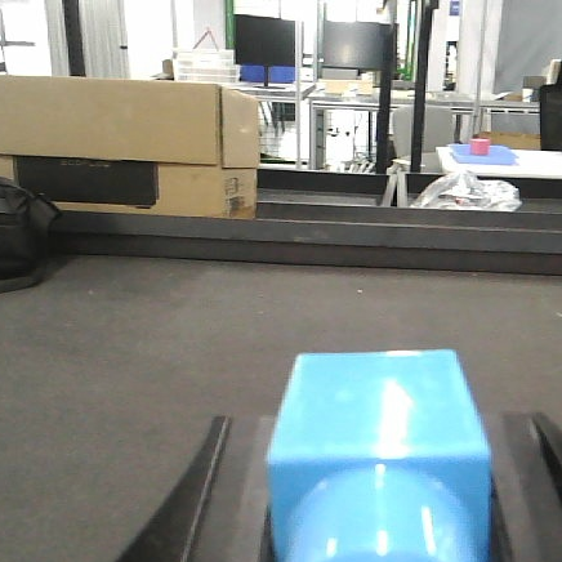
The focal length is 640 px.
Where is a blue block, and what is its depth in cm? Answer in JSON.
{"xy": [380, 454], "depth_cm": 8.7}
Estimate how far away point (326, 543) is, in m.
0.076
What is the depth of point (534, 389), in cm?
71.2
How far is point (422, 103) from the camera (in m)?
1.918
